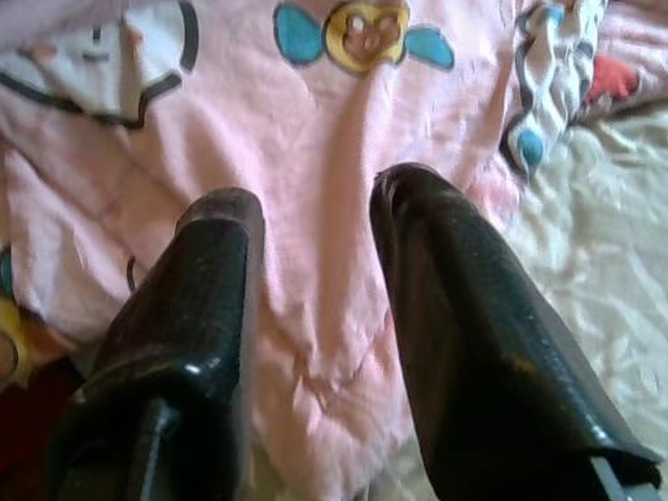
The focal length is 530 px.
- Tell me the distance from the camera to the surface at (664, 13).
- 0.533 m
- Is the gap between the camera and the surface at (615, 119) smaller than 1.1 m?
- yep
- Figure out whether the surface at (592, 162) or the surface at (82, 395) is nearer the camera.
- the surface at (82, 395)
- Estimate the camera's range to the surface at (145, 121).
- 0.332 m
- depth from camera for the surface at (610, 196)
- 0.434 m
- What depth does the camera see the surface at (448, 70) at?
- 0.404 m
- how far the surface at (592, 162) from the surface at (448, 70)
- 0.157 m
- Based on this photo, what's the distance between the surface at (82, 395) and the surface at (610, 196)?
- 0.456 m
